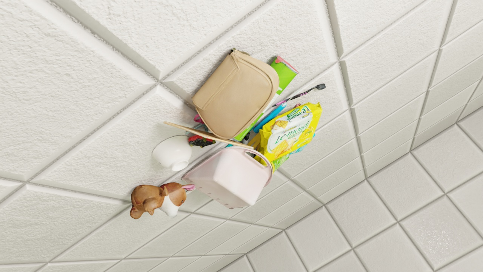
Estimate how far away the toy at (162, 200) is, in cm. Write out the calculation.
Edge pixels: (132, 192), (195, 188)
True size ~ 20.3 cm
Size in pixels = sqrt((195 - 132)**2 + (192 - 188)**2) = 63 px
Focal length ~ 350 px
Depth = focal length * true size / size in pixels = 350 * 20.3 / 63 = 112.8 cm
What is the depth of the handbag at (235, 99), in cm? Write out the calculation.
Edge pixels: (267, 63), (210, 131)
True size ~ 20.7 cm
Size in pixels = sqrt((267 - 210)**2 + (131 - 63)**2) = 89 px
Depth = focal length * true size / size in pixels = 350 * 20.7 / 89 = 81.4 cm
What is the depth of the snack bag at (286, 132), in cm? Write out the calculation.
Edge pixels: (258, 147), (320, 116)
True size ~ 22.4 cm
Size in pixels = sqrt((320 - 258)**2 + (147 - 116)**2) = 69 px
Depth = focal length * true size / size in pixels = 350 * 22.4 / 69 = 113.6 cm
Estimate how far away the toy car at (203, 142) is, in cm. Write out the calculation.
Edge pixels: (188, 138), (215, 143)
True size ~ 8.0 cm
Size in pixels = sqrt((215 - 188)**2 + (143 - 138)**2) = 27 px
Depth = focal length * true size / size in pixels = 350 * 8.0 / 27 = 103.7 cm
